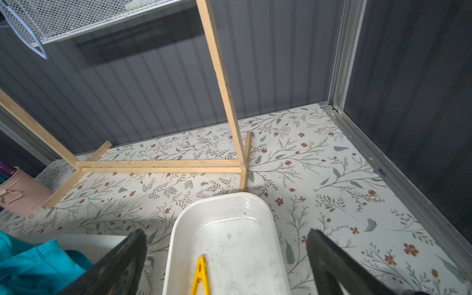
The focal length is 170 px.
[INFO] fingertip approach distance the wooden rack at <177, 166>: 31.1 centimeters
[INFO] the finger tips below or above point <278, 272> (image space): above
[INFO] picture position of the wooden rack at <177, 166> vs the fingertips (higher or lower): higher
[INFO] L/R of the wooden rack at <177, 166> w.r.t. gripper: left
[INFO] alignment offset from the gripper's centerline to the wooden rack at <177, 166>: 14.1 centimeters left, 16.0 centimeters down
